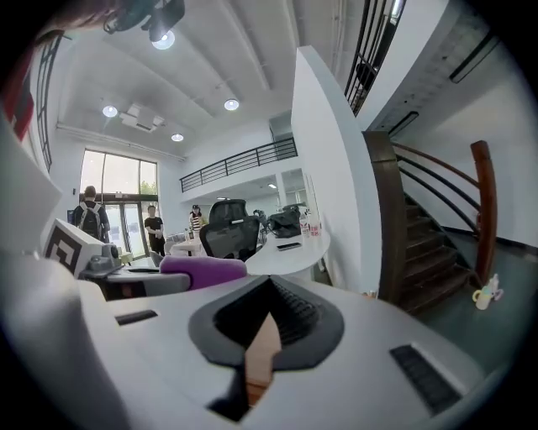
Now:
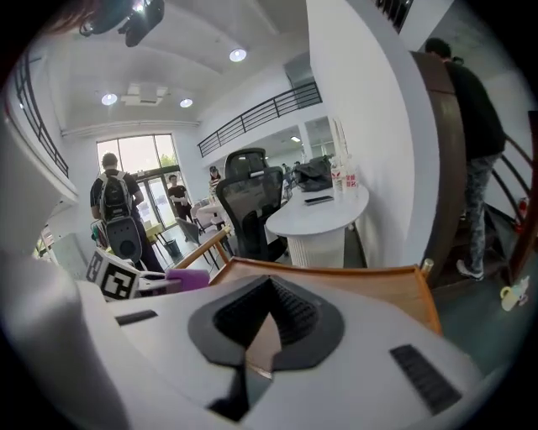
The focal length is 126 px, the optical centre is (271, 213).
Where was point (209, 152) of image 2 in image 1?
[190, 188]
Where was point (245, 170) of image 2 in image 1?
[228, 218]
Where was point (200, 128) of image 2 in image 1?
[185, 164]
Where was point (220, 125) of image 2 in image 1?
[205, 165]
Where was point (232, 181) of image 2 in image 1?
[215, 226]
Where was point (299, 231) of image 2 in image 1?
[272, 272]
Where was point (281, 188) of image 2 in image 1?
[257, 231]
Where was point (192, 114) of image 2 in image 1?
[181, 149]
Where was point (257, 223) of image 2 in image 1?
hidden
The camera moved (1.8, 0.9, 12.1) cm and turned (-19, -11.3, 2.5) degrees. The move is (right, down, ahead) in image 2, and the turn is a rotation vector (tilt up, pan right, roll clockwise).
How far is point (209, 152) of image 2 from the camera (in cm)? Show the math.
In image 1: (190, 188)
Lens distortion: too large to triangulate
Estimated depth: about 467.3 cm
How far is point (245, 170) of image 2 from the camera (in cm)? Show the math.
In image 1: (228, 218)
Lens distortion: small
Without the rotation = (228, 218) rotated by (19, 11.3, -2.5) degrees = (253, 177)
Shift in x = 253 - 245 = 8 px, too small to triangulate
Estimated depth: about 71.5 cm
